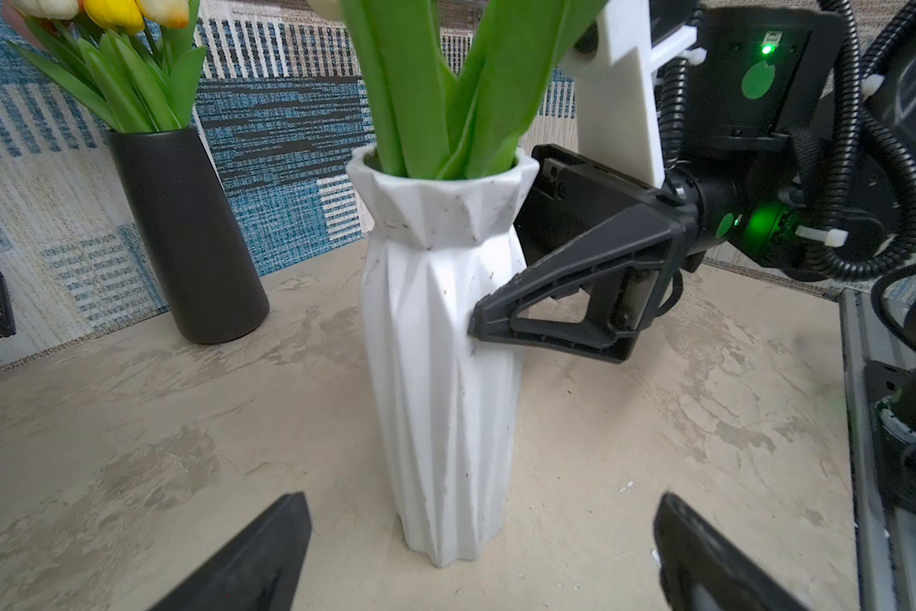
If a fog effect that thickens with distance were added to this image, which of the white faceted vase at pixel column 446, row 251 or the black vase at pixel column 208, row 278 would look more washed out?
the black vase
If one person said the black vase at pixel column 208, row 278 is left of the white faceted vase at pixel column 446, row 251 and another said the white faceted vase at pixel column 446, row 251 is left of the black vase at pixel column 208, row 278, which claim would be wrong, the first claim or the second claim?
the second claim
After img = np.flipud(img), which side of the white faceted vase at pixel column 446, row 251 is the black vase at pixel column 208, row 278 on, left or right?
left
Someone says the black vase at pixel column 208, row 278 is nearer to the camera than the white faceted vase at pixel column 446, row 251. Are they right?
no
